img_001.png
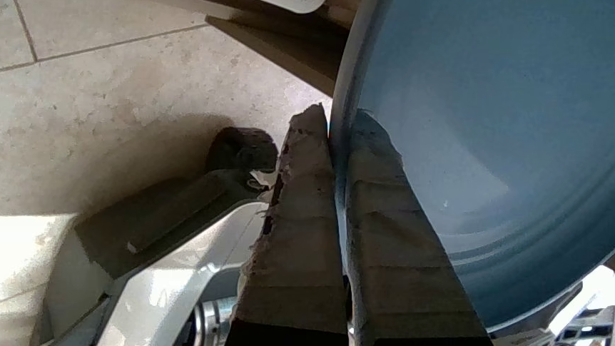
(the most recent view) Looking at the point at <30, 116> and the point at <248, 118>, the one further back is the point at <248, 118>.
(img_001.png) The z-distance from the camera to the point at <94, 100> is 59.5 centimeters.
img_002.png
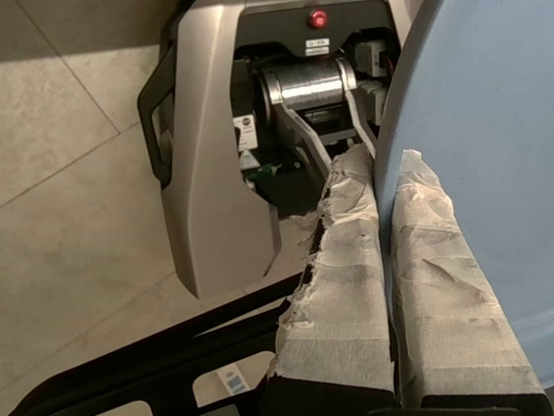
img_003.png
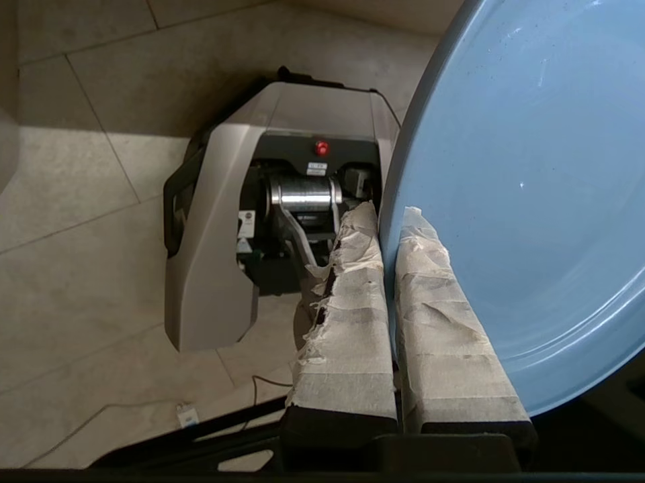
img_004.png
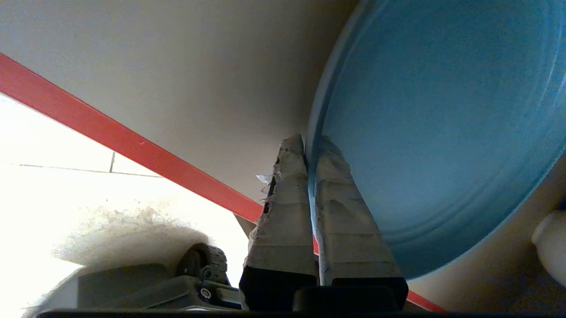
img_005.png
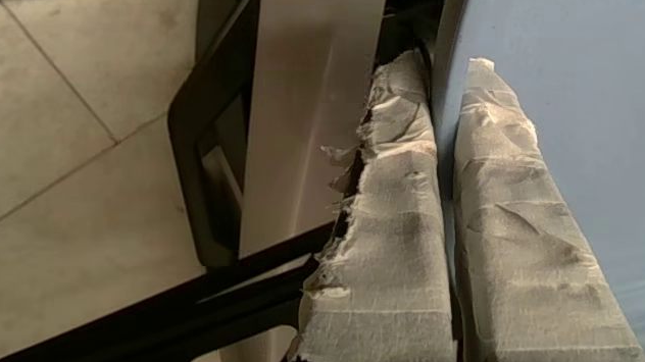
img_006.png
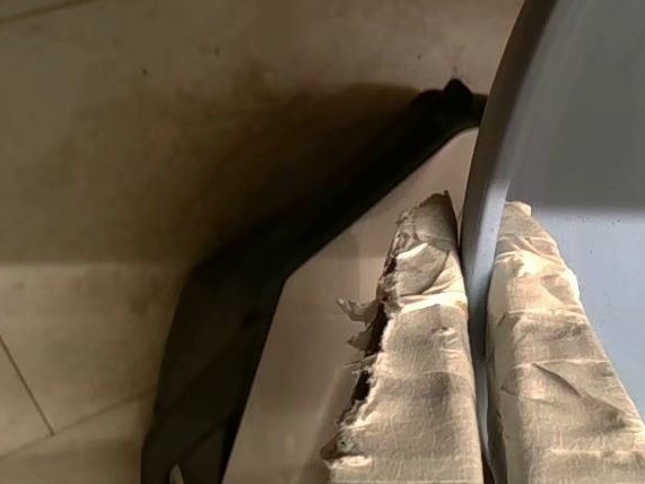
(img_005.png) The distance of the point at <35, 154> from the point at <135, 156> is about 8.9 centimeters.
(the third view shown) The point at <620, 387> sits 30.9 centimeters from the camera.
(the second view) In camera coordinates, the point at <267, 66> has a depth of 85.4 centimeters.
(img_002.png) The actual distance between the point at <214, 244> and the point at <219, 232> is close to 2.3 centimeters.
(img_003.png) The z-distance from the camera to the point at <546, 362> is 18.0 centimeters.
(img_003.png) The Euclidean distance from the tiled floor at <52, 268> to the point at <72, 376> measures 31.3 centimeters.
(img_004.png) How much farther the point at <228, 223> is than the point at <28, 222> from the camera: 22.3 centimeters.
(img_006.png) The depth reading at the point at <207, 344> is 50.1 centimeters.
